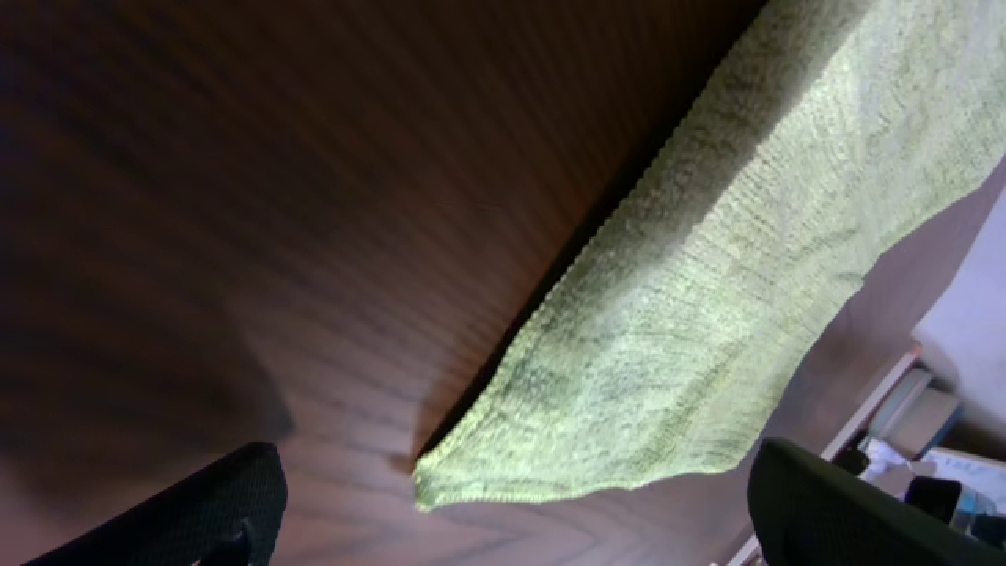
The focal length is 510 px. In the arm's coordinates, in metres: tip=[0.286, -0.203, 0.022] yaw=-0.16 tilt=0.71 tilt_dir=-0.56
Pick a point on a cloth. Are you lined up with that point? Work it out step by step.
Cloth: pixel (840, 134)
Spot straight below the gripper: (411, 356)
Gap right in the picture: about 0.178 m
Gap up in the picture: about 0.008 m
Picture right, in the arm's axes = (cos(yaw), sin(yaw)) = (cos(-0.16), sin(-0.16)) = (0.987, -0.159)
Picture up, in the arm's axes = (-sin(yaw), cos(yaw)) = (0.159, 0.987)
Move = gap right * picture right + gap up * picture up = 0.178 * (0.987, -0.159) + 0.008 * (0.159, 0.987) = (0.177, -0.020) m
New position = tip + move = (0.286, -0.203) + (0.177, -0.020) = (0.463, -0.223) m
Length of the move = sqrt(0.177^2 + (-0.020)^2) = 0.178 m
Lined up (within 0.02 m)? 0.178 >= 0.02, so no
